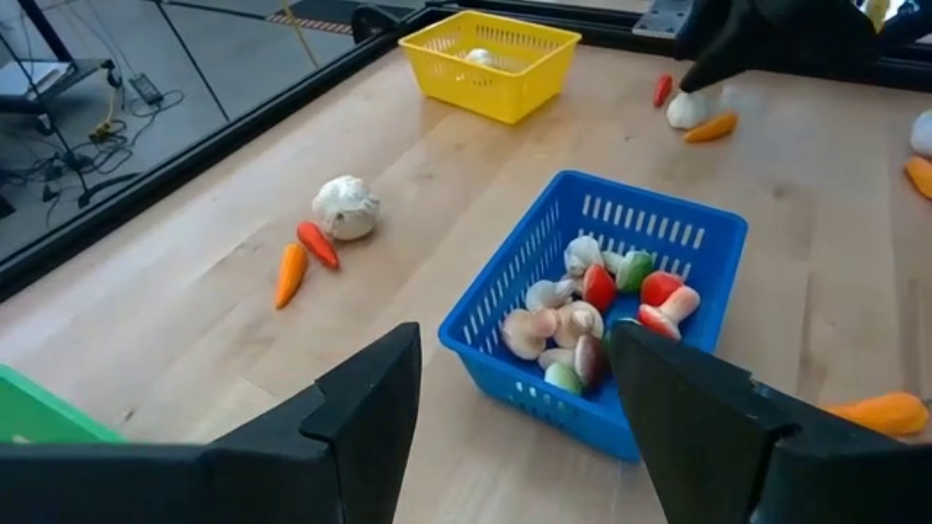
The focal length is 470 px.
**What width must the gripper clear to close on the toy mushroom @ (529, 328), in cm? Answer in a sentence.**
The span of the toy mushroom @ (529, 328) from edge to edge is 2.5 cm.

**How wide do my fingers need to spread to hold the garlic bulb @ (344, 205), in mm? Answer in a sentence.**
The garlic bulb @ (344, 205) has a width of 45 mm.

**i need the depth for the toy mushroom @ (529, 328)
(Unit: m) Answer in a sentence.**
The z-distance from the camera to the toy mushroom @ (529, 328) is 0.260 m.

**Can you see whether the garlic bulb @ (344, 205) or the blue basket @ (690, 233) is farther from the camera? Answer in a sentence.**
As for the garlic bulb @ (344, 205) and the blue basket @ (690, 233), the farther away is the garlic bulb.

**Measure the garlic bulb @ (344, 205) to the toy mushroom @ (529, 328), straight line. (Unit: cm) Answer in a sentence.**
Going straight from the garlic bulb @ (344, 205) to the toy mushroom @ (529, 328) covers 15.9 cm.

